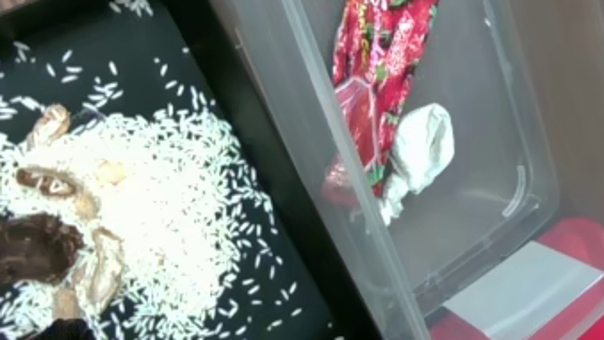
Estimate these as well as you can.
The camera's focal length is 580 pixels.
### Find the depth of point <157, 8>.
295 mm.

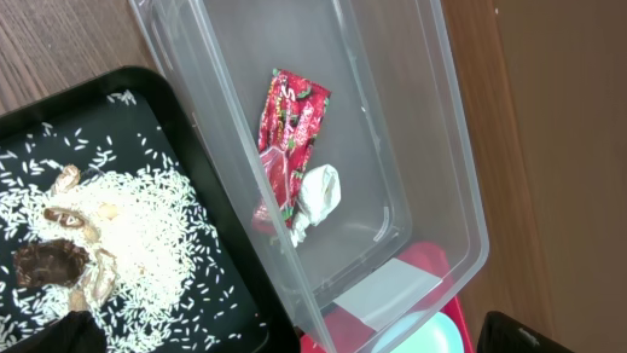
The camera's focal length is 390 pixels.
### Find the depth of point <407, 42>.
334 mm.

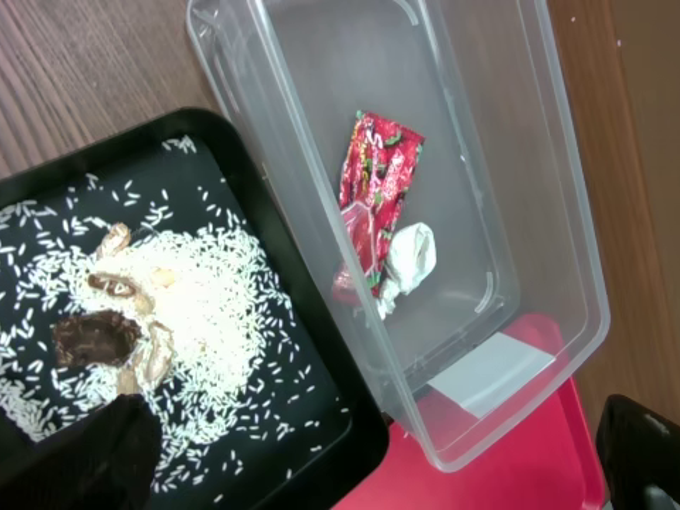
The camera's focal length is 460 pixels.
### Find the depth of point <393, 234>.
335 mm.

